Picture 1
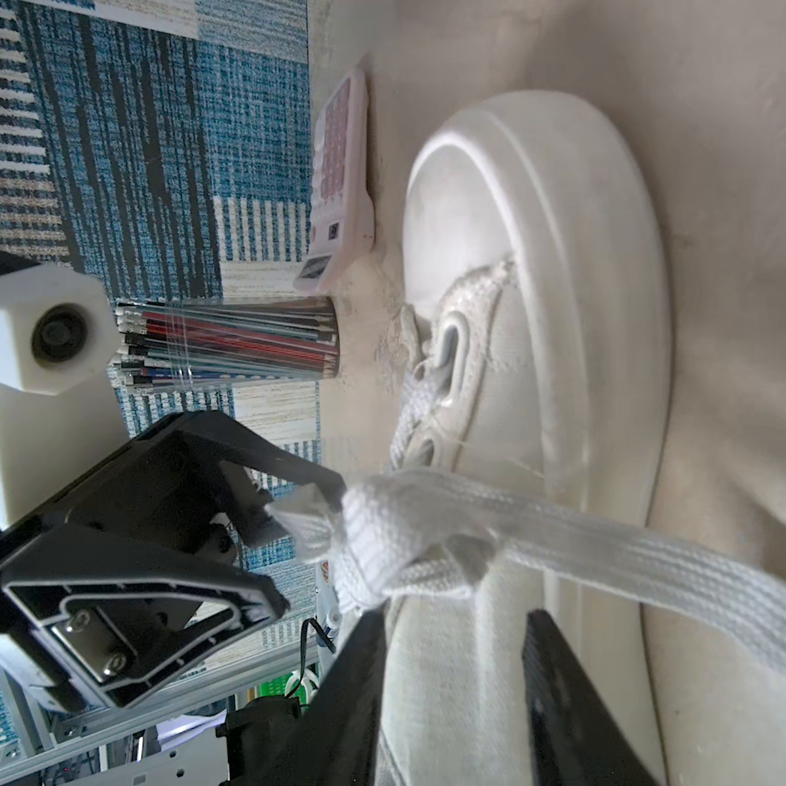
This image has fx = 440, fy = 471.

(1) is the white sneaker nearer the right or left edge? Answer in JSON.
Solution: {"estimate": "right"}
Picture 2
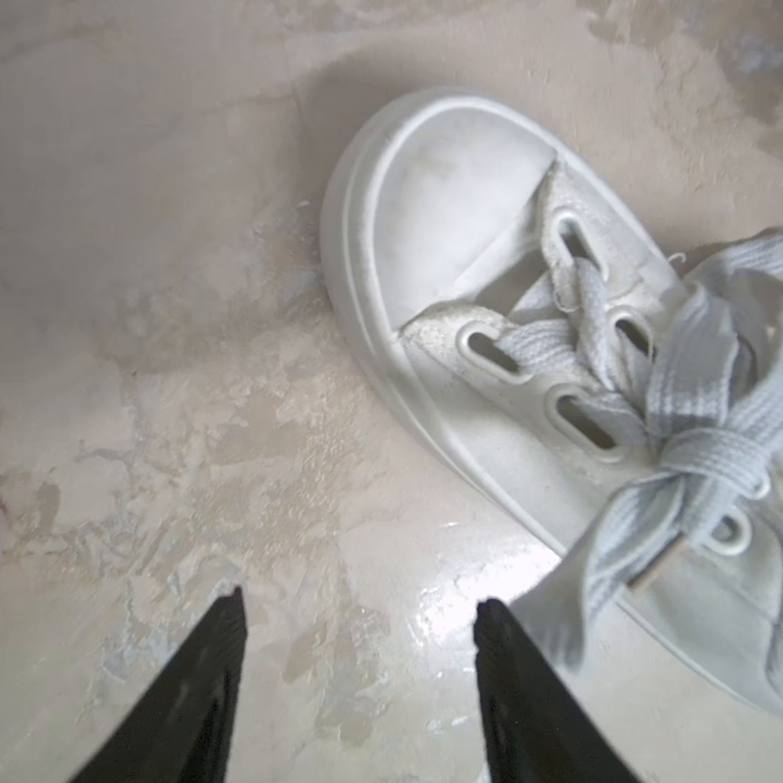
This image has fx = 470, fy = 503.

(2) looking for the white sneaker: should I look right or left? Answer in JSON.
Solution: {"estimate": "right"}
